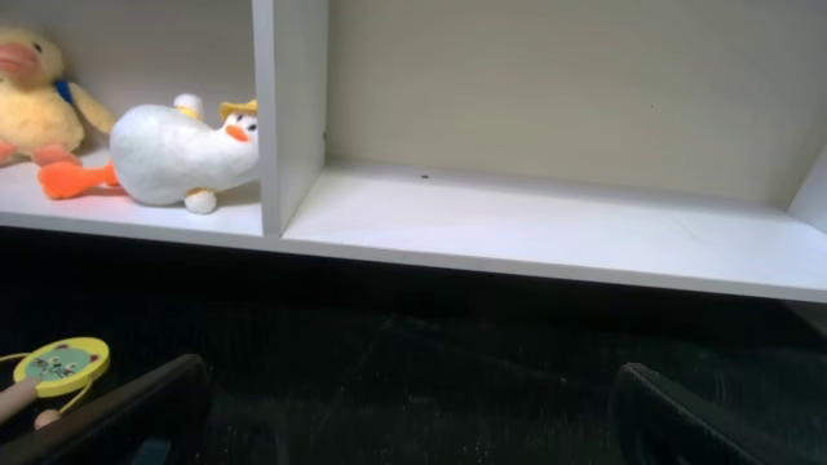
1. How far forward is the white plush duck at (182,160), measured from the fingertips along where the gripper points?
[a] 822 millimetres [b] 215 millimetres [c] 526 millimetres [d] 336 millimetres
[b] 215 millimetres
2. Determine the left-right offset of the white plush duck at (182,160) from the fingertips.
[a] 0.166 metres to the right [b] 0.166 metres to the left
[b] 0.166 metres to the left
